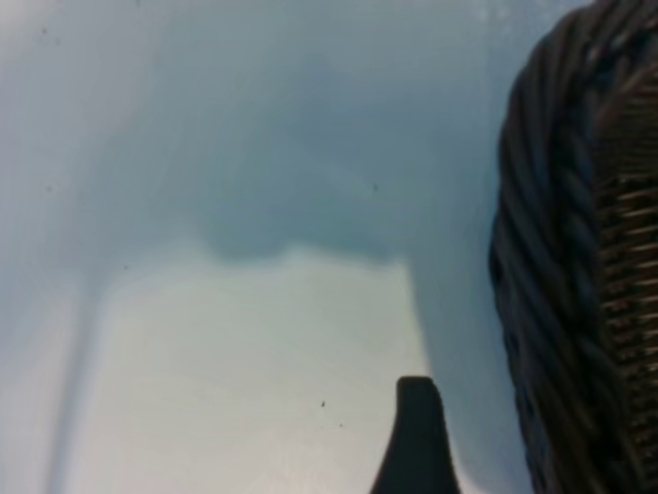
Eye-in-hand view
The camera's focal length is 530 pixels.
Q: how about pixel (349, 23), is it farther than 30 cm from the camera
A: No
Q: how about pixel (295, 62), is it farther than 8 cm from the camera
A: Yes
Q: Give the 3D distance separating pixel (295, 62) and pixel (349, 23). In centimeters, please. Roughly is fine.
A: 2 cm
